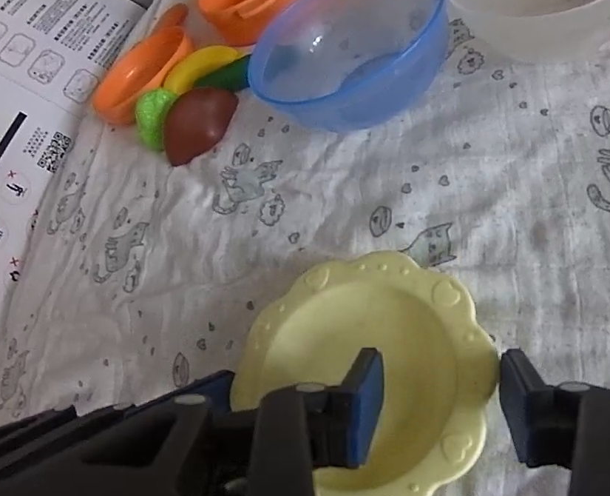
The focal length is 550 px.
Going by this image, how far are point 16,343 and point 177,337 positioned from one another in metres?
0.181

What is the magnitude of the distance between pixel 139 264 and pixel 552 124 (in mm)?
232

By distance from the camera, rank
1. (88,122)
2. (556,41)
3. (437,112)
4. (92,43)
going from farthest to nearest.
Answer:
(92,43)
(88,122)
(437,112)
(556,41)

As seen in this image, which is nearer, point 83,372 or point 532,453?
point 532,453

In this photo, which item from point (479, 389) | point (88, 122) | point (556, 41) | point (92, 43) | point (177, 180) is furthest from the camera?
point (92, 43)

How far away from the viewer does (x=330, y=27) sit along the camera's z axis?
11.02 inches

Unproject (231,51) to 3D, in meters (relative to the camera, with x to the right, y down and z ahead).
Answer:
(-0.053, -0.128, 0.349)

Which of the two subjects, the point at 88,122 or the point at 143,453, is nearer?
the point at 143,453

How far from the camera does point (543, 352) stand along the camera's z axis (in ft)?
0.565

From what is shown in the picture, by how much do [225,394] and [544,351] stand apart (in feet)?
0.358

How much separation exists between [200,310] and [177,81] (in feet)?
0.555

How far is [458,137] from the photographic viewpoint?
23.4 cm

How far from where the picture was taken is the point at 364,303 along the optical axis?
0.179 metres

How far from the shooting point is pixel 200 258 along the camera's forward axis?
0.283 meters

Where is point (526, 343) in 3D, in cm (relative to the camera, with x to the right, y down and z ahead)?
(7.5, 3.4, 17.7)

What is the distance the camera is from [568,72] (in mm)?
218

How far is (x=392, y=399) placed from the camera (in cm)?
15.7

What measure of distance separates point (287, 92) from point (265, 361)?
146 millimetres

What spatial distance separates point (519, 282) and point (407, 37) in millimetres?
156

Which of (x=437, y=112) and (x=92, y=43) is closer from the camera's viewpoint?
(x=437, y=112)

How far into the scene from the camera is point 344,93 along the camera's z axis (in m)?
0.220

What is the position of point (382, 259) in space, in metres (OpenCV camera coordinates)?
(0.026, 0.004, 0.181)

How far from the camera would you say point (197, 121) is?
322 millimetres
